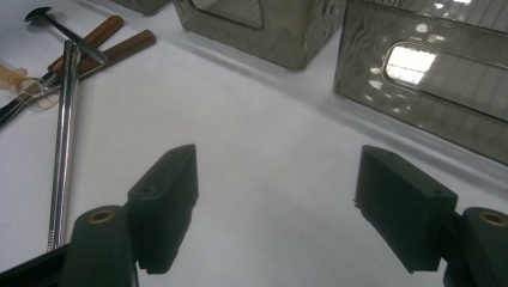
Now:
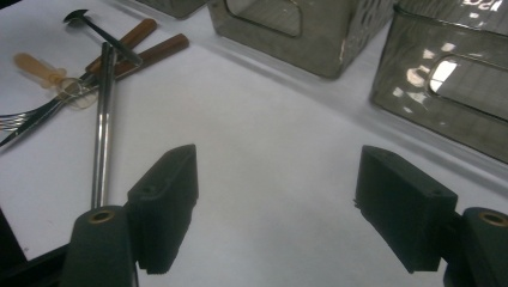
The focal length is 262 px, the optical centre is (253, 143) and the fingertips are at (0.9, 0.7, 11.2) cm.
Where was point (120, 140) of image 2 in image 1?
[83, 140]
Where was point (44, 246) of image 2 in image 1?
[3, 252]
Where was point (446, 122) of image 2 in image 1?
[405, 108]
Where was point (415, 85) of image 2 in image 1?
[372, 72]
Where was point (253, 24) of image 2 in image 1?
[218, 18]
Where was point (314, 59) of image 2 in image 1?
[279, 51]
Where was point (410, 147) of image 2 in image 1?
[372, 134]
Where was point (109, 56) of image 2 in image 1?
[72, 55]
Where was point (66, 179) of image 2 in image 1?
[26, 183]
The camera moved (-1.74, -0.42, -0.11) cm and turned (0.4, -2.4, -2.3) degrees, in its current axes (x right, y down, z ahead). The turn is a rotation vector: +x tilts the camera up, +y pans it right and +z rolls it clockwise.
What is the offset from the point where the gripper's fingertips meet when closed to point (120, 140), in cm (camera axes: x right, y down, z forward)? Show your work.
Match in image 1: (83, 140)
Lens distortion: small
With the camera's turn undone = (83, 140) rotated by (-0.4, 2.4, 2.3) degrees = (98, 135)
Disparity in x = 98 - 120 = -22 px
Pixels from centre = 98 - 253 = -155 px
Depth = (focal length * move right - pixels from centre * move ahead) / disparity = (262 * (-1.74) - (-155) * (-0.11)) / (-22) = (-455.88 - 17.05) / (-22) = -472.93 / (-22) = 21.5 cm
Right of the camera ≈ -11.1 cm
Down from the camera ≈ -0.3 cm
Offset = (right, down, depth) - fingertips = (-11.1, -0.3, 21.5) - (0.9, 0.7, 11.2) = (-12.0, -1.0, 10.3) cm
Would closing now pinch that exact spot? no
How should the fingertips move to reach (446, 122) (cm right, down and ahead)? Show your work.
Match in image 1: (405, 108)
Lens distortion: small
With the camera's turn undone = (405, 108) rotated by (-0.4, 2.4, 2.3) degrees = (421, 115)
Disparity in x = 421 - 446 = -25 px
Pixels from centre = 421 - 253 = 168 px
Depth = (focal length * move right - pixels from centre * move ahead) / disparity = (262 * (-1.74) - 168 * (-0.11)) / (-25) = (-455.88 - (-18.48)) / (-25) = -437.4 / (-25) = 17.5 cm
Right of the camera = (x - centre x) * depth / focal length = (446 - 253) * 17.5 / 262 = 12.9 cm
Down from the camera = (y - centre y) * depth / focal length = (122 - 143) * 17.5 / 262 = -1.4 cm
Offset = (right, down, depth) - fingertips = (12.9, -1.4, 17.5) - (0.9, 0.7, 11.2) = (12.0, -2.1, 6.3) cm
Would closing now pinch that exact spot? no
